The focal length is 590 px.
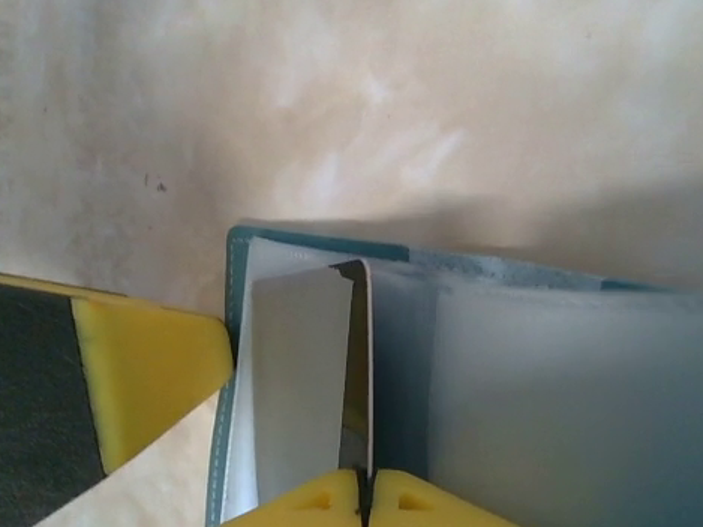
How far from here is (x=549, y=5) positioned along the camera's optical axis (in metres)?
0.09

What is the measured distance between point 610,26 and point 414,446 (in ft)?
0.23

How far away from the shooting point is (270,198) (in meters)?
0.14

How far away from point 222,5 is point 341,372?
0.335 feet

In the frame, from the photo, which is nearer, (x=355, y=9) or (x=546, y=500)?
(x=546, y=500)

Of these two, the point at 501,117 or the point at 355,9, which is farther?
the point at 355,9

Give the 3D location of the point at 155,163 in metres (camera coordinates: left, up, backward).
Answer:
(0.059, 0.030, -0.181)

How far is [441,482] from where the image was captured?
0.09 meters

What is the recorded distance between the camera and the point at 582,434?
75 millimetres

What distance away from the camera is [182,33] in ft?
0.55

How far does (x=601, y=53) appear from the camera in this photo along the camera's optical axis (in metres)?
0.09

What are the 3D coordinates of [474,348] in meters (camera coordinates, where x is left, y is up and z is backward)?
(-0.018, -0.013, -0.088)

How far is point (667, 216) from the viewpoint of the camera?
0.08 metres

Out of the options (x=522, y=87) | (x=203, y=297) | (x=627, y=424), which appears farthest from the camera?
(x=203, y=297)

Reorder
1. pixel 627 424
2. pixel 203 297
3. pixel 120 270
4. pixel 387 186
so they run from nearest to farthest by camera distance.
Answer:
pixel 627 424 → pixel 387 186 → pixel 203 297 → pixel 120 270

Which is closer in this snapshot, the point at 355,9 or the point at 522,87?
the point at 522,87

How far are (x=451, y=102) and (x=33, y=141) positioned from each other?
0.21 meters

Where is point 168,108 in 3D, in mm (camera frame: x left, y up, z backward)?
(53, 45, -174)

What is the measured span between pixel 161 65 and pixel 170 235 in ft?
0.17

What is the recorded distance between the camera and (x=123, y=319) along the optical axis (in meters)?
0.12

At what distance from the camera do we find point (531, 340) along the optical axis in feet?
0.27
